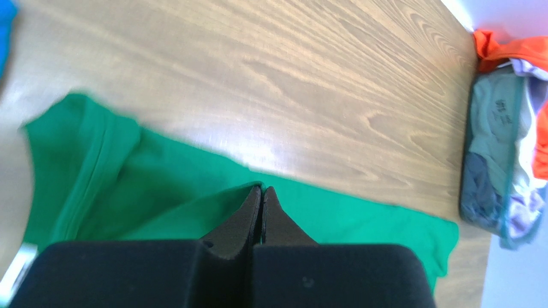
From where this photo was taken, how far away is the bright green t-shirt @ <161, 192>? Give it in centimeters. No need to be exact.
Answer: roughly 20 centimeters
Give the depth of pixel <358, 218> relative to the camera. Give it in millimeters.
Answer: roughly 357 millimeters
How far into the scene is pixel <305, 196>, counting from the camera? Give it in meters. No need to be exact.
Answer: roughly 0.30 meters
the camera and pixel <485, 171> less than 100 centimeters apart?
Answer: yes
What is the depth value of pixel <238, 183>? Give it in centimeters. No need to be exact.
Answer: roughly 25 centimeters
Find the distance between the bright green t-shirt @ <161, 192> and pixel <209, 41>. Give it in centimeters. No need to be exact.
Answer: roughly 13 centimeters
